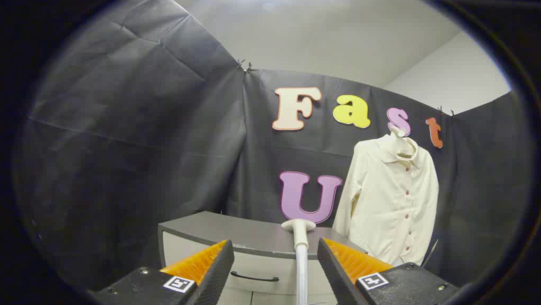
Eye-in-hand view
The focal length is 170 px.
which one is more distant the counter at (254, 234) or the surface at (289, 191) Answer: It would be the surface at (289, 191).
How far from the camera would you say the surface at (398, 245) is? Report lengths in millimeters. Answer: Maybe 385 mm.
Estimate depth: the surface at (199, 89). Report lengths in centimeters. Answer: I'd say 65.0 cm.
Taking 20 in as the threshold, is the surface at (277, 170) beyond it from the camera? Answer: yes
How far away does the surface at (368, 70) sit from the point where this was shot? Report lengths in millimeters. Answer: 2023 mm or so.
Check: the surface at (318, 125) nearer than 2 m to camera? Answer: yes
